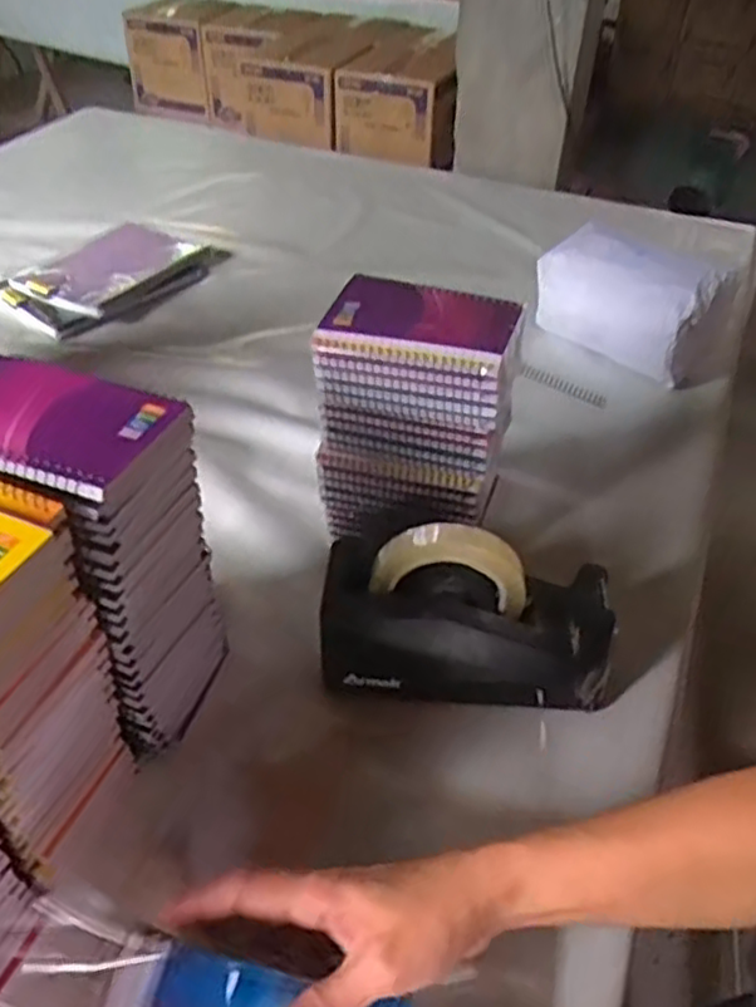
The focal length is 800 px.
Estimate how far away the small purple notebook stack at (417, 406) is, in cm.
61.8
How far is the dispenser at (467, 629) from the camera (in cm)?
56.7
